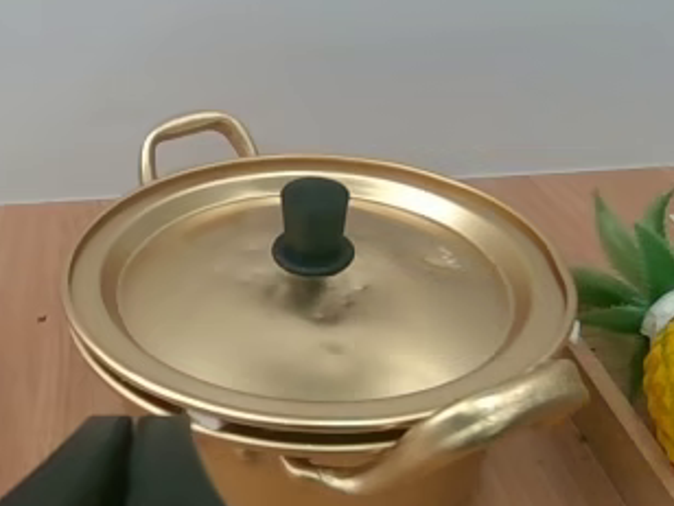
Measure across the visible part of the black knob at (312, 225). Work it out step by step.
Actual size ≈ 3.3 cm
Opposite edges: (312, 178), (312, 279)
Apparent size = 279 - 178 = 101 px
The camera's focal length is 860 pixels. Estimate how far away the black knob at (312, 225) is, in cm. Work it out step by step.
Depth = focal length · actual size / apparent size = 860 · 3.3 / 101 = 28.1 cm
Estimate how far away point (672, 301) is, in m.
0.299
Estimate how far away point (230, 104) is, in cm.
47.0
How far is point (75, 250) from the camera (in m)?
0.299
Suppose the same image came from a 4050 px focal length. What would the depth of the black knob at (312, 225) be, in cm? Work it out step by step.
Depth = focal length · actual size / apparent size = 4050 · 3.3 / 101 = 132.3 cm
